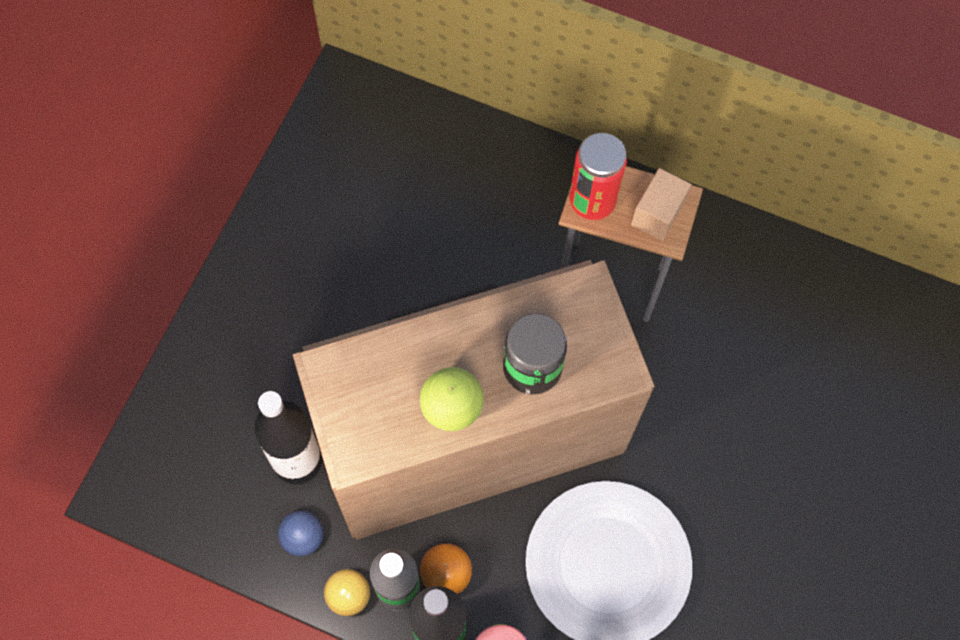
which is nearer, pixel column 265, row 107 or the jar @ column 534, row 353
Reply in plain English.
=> Looks like the jar @ column 534, row 353.
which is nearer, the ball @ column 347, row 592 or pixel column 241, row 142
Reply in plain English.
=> Looks like the ball @ column 347, row 592.
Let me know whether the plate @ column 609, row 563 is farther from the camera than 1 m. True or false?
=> True
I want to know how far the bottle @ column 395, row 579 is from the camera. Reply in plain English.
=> 1.7 m or so.
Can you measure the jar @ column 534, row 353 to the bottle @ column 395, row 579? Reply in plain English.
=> About 0.4 m.
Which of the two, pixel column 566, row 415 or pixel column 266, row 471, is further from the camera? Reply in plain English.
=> Pixel column 266, row 471, I'd say.
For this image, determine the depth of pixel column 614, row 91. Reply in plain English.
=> The camera is 2.0 m from pixel column 614, row 91.
